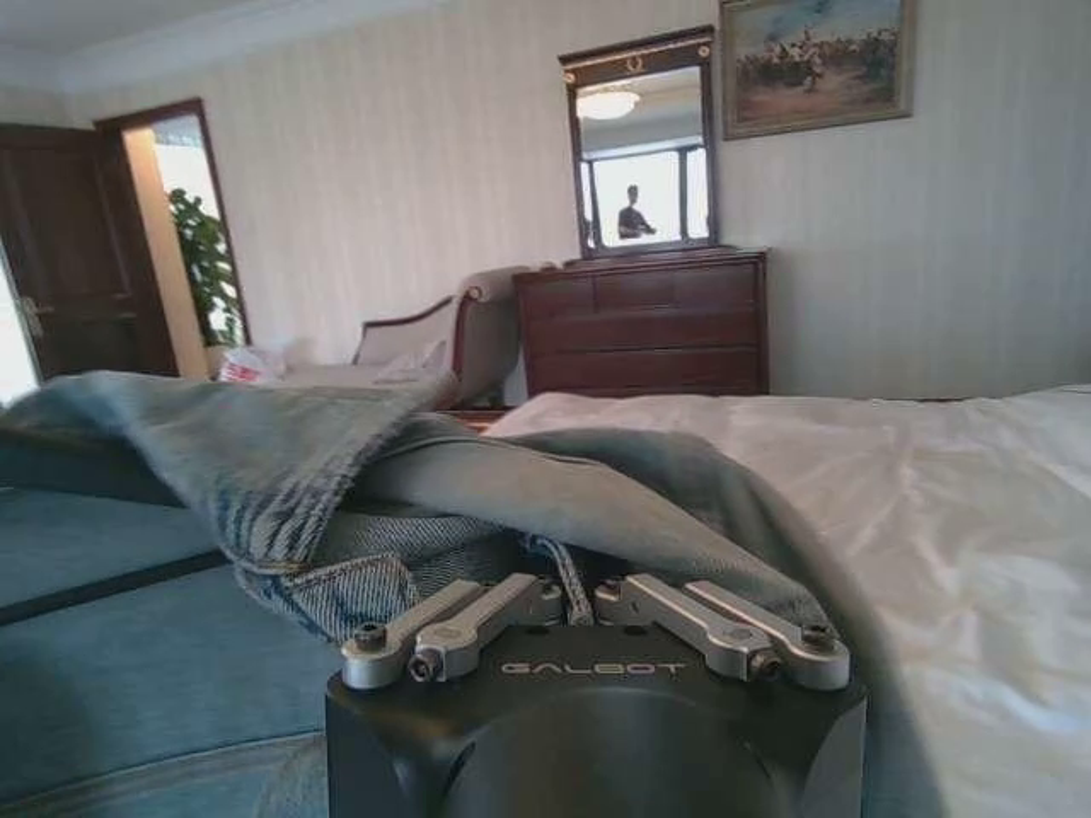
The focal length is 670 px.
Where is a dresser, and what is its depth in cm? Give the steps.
Location: (657, 322)
Endpoints: (522, 328), (765, 320)
Apparent size = √((765 - 522)² + (328 - 320)²) = 243 px
True size ≈ 112.0 cm
Distance = focal length × true size / apparent size = 670 × 112.0 / 243 = 308.8 cm
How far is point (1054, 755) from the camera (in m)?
0.489
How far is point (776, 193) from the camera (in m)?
3.162
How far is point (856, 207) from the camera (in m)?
3.063
